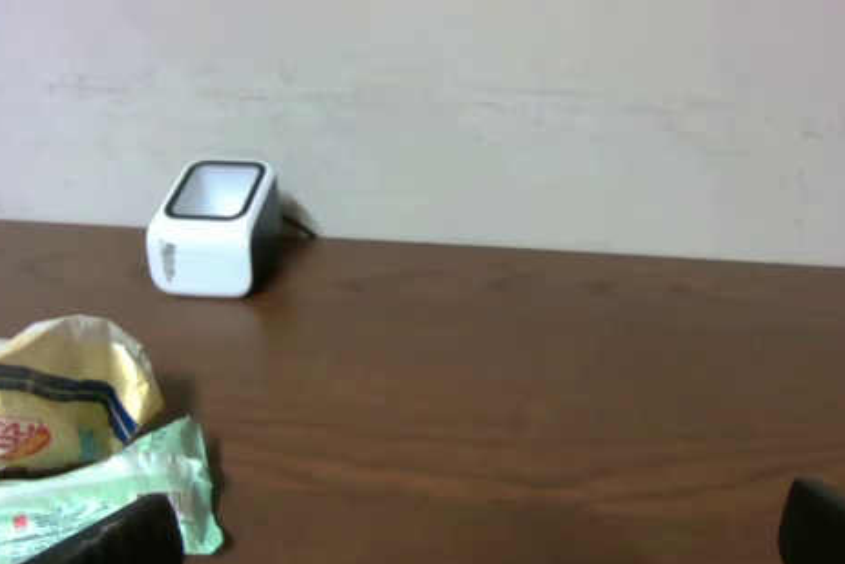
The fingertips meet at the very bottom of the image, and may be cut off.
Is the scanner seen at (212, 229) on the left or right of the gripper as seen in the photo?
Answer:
left
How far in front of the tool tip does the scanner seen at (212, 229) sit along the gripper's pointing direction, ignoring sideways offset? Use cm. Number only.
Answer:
39.1
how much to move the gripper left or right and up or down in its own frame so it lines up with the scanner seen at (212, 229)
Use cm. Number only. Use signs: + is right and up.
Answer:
(-20.8, -5.5)
